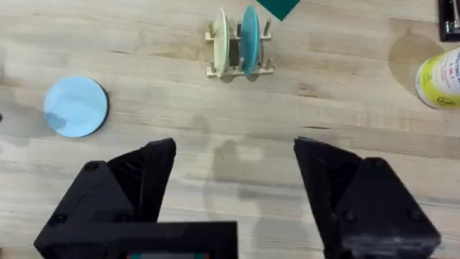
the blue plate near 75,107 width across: 11.9 centimeters.
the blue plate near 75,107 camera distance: 49.1 centimeters.
